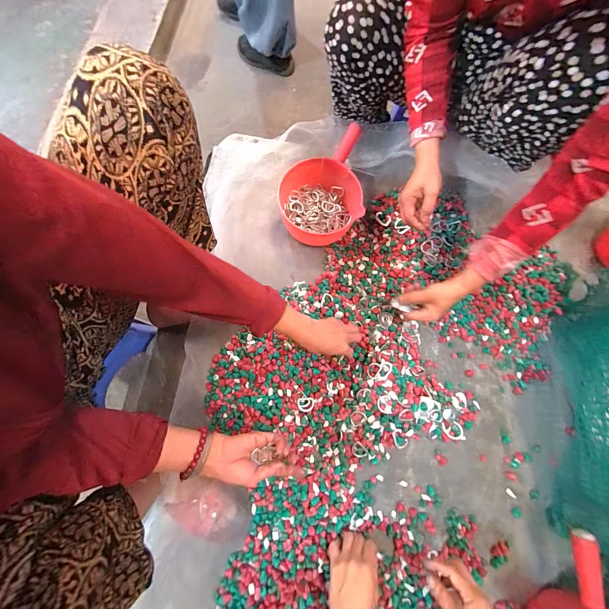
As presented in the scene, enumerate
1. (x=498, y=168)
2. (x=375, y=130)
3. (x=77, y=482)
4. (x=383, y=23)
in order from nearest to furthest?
(x=77, y=482) → (x=383, y=23) → (x=498, y=168) → (x=375, y=130)

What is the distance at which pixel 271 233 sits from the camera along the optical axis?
651 millimetres

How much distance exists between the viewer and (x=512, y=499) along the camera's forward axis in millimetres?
517

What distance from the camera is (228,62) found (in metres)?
1.019

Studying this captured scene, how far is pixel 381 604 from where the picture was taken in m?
0.458

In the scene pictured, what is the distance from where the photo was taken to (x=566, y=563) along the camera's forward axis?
49.2 centimetres

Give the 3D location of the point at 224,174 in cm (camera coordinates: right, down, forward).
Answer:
(-21.2, -34.2, 69.9)

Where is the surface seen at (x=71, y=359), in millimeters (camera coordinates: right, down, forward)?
(-319, 76, 362)

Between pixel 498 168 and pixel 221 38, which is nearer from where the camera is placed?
pixel 498 168

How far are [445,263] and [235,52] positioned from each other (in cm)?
114.3

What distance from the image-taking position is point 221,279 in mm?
315

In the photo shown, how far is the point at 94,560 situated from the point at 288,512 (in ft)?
1.145

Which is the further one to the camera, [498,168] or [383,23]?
[498,168]

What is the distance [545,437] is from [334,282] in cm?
54.8

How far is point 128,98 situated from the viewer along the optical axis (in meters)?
0.259

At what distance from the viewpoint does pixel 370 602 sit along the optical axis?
40.0cm

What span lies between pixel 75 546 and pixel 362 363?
1.561 ft

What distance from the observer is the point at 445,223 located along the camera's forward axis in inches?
24.56

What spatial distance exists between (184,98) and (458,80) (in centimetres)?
53.8

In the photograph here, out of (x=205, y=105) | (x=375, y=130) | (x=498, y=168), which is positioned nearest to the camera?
(x=498, y=168)

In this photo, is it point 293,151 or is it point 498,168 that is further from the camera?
point 293,151

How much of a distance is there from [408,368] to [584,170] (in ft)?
1.349

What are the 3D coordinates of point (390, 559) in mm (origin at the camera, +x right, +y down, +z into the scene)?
(159, 473, 492)
